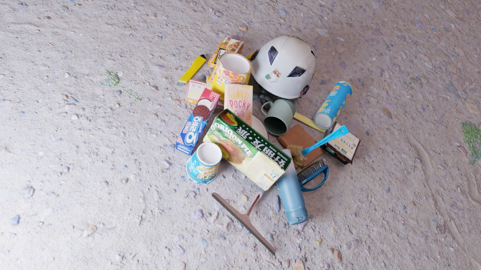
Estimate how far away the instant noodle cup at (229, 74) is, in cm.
111.6
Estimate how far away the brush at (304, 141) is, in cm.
103.3
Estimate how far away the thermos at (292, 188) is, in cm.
102.2
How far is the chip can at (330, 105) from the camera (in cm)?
124.3
